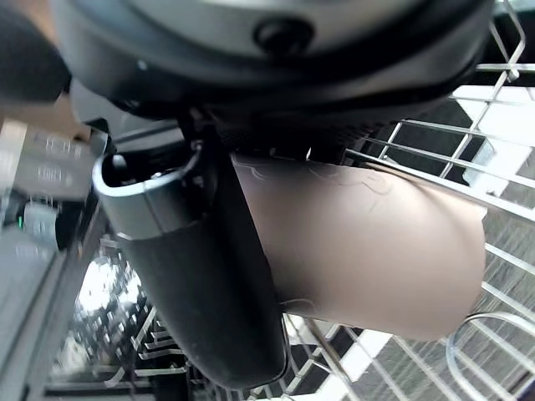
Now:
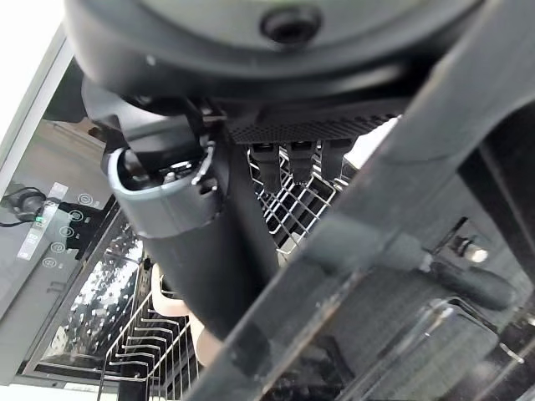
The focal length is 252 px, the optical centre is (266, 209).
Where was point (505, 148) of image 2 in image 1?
moved
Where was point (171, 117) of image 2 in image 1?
moved
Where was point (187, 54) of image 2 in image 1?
moved
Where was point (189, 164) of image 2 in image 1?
moved
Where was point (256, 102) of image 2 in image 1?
on the gripper
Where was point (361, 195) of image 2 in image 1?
moved
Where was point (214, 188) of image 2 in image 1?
moved
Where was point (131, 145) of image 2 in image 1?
moved
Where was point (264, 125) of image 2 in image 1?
on the gripper
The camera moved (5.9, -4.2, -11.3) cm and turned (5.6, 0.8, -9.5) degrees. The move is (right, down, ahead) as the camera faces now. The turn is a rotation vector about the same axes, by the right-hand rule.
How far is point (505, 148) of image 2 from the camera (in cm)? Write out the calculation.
Same point in image 1: it moved, so can't triangulate
Depth by eye ≈ 5.4 cm
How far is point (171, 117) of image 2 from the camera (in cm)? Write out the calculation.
Same point in image 1: it moved, so can't triangulate
Depth by eye ≈ 5.8 cm
